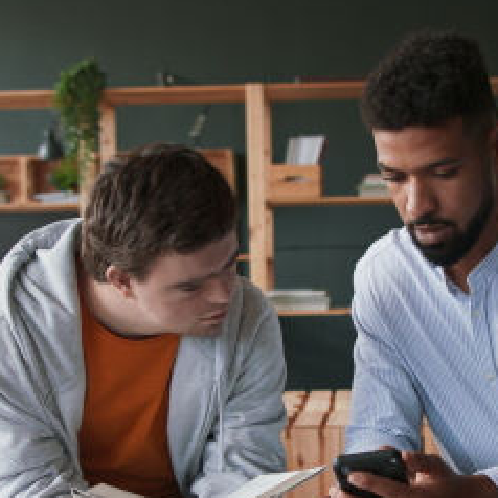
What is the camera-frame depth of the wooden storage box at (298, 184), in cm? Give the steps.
Edges: (267, 182), (322, 182)
Actual span across the view ≈ 25.1 cm
Span in the image = 322 − 267 = 55 px
Focal length ≈ 1120 px
Depth = focal length × actual span / span in the image = 1120 × 25.1 / 55 = 511.1 cm
